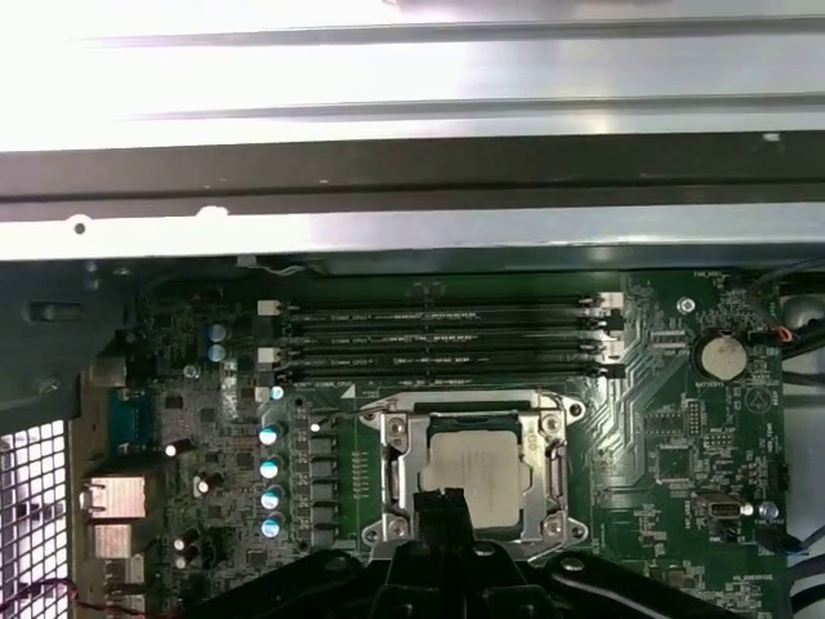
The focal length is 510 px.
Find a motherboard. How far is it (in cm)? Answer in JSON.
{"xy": [600, 409], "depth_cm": 23.3}
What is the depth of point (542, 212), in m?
0.085
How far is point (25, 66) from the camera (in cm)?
26.1
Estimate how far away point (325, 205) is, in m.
0.085
